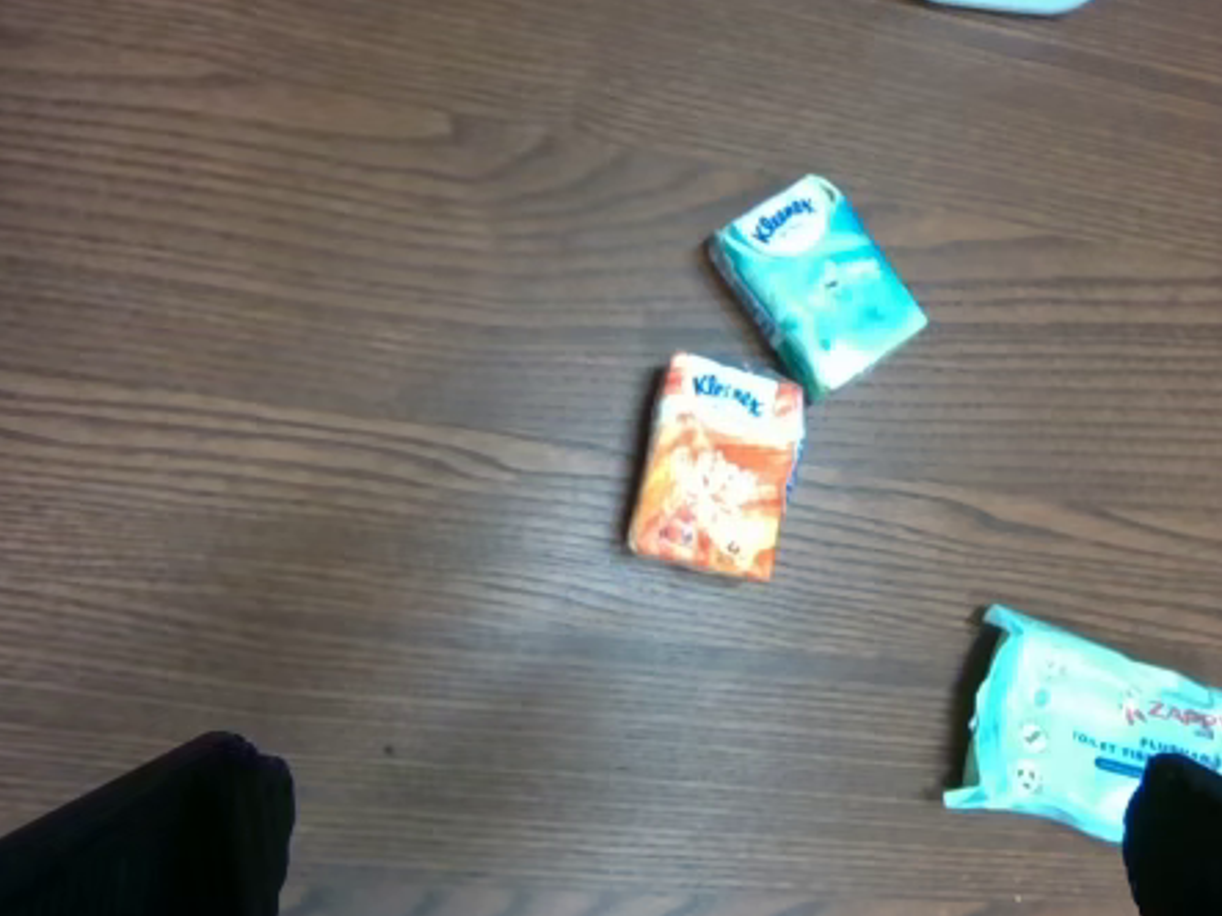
The width of the orange packet at (726, 440) is 5.2 cm.
